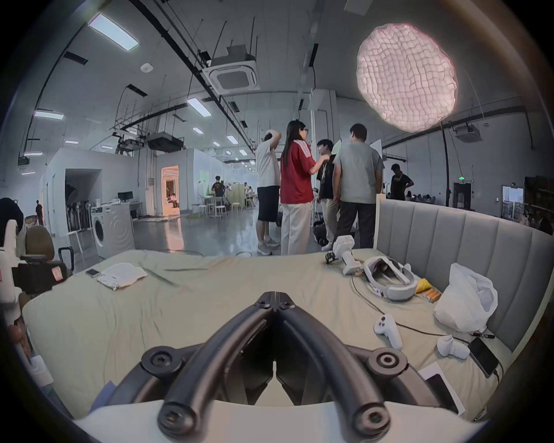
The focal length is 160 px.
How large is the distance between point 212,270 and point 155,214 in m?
7.298

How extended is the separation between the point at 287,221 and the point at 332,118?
5.576 metres

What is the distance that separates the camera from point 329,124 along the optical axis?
16.988 feet

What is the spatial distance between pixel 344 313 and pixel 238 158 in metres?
7.457

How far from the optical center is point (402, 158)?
5.874 metres

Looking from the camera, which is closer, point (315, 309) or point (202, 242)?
point (315, 309)

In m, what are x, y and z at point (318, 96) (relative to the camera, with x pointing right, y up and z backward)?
(1.093, 3.321, -3.425)

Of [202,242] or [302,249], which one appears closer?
[302,249]

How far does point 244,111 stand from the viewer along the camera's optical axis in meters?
5.934

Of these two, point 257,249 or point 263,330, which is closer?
point 263,330

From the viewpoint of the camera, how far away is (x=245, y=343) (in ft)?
0.193

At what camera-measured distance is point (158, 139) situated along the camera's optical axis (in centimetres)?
462.3

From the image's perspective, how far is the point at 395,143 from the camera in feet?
18.958

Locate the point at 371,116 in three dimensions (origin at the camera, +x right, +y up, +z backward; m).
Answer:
(4.014, 4.487, -5.267)

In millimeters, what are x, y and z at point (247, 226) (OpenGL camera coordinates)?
(-761, -120, -4108)

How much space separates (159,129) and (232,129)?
3.257 metres

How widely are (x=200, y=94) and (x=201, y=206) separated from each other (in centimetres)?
402.2

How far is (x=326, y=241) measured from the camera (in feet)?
8.214

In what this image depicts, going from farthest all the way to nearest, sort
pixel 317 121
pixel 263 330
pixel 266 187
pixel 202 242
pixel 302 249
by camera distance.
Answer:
pixel 317 121
pixel 202 242
pixel 266 187
pixel 302 249
pixel 263 330

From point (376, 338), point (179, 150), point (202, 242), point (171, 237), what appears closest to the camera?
point (376, 338)

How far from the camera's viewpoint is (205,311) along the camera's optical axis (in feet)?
1.531

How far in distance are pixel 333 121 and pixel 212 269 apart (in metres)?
6.393

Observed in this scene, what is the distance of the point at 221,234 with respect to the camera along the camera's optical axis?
341.3cm
